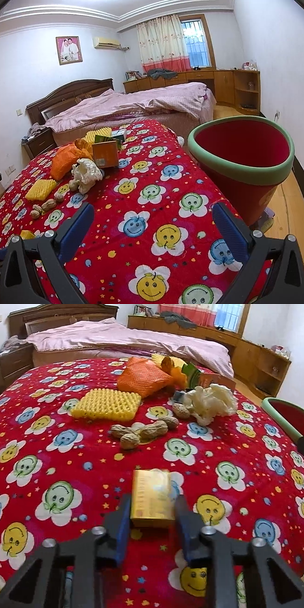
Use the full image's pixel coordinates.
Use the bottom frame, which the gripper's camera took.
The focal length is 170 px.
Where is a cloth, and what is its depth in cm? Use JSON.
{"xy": [92, 466], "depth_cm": 14.4}
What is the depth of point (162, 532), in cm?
11.1
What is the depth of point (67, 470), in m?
0.136
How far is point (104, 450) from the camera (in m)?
0.159
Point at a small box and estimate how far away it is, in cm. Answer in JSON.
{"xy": [152, 498], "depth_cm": 11.2}
